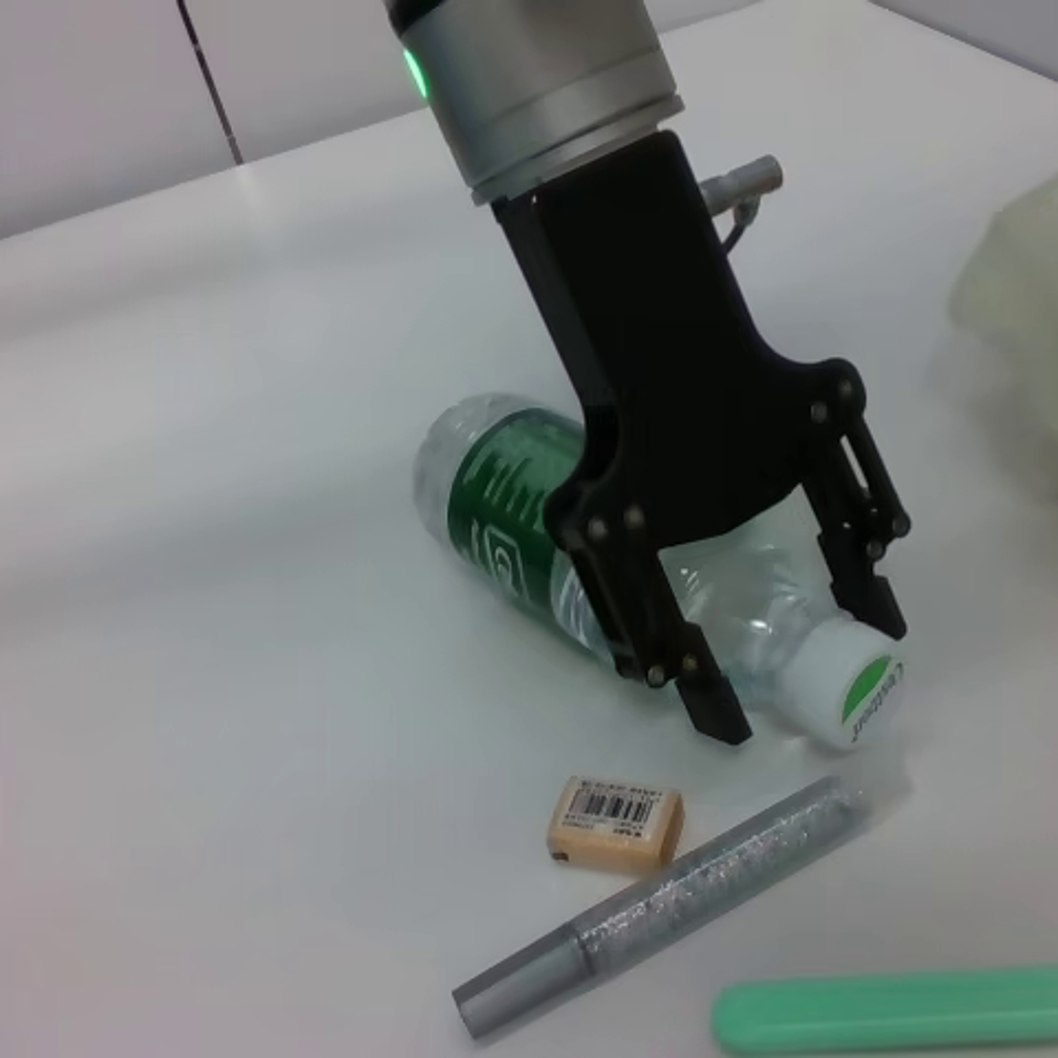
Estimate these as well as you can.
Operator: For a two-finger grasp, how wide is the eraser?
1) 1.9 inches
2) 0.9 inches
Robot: 2) 0.9 inches
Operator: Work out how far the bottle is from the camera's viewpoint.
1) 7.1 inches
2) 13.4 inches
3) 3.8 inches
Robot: 2) 13.4 inches
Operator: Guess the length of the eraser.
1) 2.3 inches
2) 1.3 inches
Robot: 2) 1.3 inches
